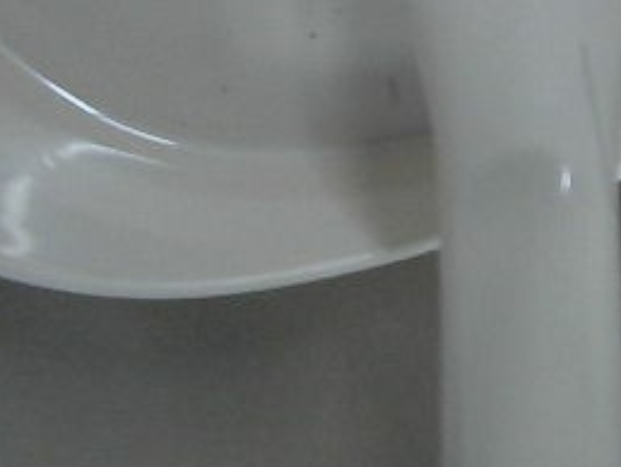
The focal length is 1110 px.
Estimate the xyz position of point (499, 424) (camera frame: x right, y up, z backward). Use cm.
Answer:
(2.1, -2.1, -12.6)

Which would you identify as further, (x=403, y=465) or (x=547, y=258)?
(x=403, y=465)

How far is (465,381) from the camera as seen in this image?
0.423 ft

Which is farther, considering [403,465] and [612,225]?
[403,465]

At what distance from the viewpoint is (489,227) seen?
0.126 m

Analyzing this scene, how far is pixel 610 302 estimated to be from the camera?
0.127 meters

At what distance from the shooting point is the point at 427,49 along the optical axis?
13.0cm

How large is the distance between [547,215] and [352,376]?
146mm

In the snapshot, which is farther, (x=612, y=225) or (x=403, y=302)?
(x=403, y=302)

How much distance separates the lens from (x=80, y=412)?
10.85 inches

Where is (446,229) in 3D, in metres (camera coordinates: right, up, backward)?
(0.016, 0.000, -0.132)

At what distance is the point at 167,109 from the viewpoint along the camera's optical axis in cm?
24.7

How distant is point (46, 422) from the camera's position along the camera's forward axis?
0.277 m

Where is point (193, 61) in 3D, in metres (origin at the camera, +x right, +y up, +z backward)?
(-0.025, 0.037, -0.243)

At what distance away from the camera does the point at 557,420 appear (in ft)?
0.408

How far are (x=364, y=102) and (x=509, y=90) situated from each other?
0.119 meters

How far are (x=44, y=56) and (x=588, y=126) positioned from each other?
0.501 feet

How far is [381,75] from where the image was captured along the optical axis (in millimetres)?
239

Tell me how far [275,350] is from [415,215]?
0.060m

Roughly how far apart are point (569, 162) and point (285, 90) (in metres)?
0.126
